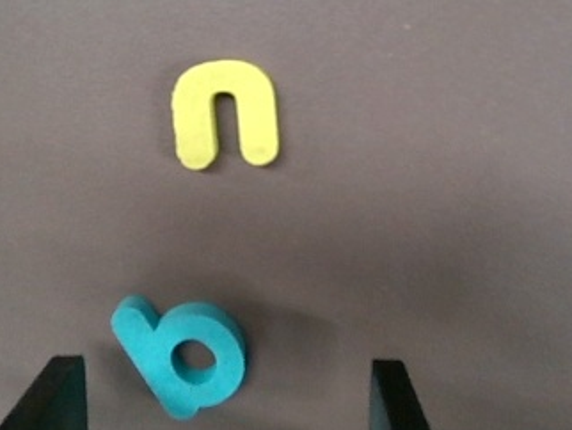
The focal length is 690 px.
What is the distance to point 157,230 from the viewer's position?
168 mm

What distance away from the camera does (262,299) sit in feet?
0.566

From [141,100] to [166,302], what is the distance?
50 millimetres

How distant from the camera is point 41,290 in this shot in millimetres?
172

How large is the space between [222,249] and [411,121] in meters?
0.055

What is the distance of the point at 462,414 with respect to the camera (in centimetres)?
18.0

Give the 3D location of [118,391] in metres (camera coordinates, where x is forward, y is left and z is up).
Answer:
(0.179, 0.043, -0.044)

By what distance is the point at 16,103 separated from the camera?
16.1 centimetres

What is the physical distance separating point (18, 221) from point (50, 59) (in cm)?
4.0

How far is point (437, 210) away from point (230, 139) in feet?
0.173

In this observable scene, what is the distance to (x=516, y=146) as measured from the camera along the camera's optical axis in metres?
0.163

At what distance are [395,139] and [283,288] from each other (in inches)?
1.79

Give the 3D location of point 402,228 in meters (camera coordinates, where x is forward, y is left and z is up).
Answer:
(0.168, -0.028, -0.003)

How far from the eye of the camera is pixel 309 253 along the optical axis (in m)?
0.170

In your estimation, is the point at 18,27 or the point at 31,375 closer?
the point at 18,27

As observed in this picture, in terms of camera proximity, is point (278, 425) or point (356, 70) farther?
point (278, 425)

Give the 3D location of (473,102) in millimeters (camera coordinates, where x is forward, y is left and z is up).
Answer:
(160, -44, 27)

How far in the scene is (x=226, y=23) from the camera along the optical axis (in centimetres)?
15.6

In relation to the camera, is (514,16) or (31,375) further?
(31,375)

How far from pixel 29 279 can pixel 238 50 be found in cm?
7.7

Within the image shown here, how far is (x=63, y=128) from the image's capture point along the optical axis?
162mm
